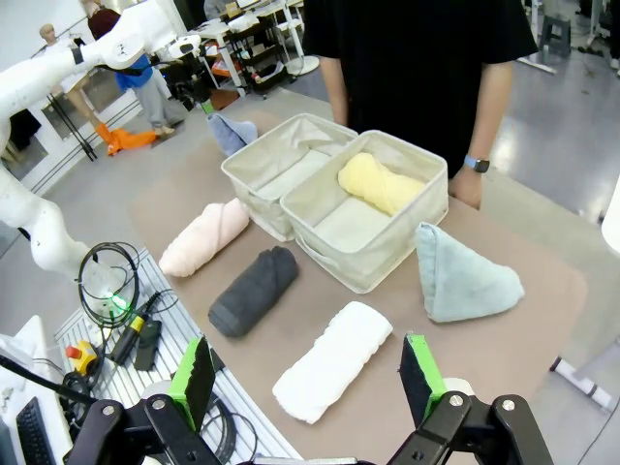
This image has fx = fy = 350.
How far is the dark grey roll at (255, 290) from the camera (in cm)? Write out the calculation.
Real size: about 20.7 cm
Endpoints: (218, 330), (291, 253)
Size in the image = sqrt((291 - 218)^2 + (330 - 253)^2) = 106 px
Distance from the camera = focal length * real size / size in the image = 350 * 20.7 / 106 = 68.3 cm
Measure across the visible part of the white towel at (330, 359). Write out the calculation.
Real size: about 8.5 cm
Endpoints: (314, 345), (353, 380)
Size in the image = sqrt((353 - 314)^2 + (380 - 345)^2) = 52 px
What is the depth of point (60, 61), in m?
0.577
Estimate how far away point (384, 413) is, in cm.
52.0
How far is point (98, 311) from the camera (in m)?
0.910
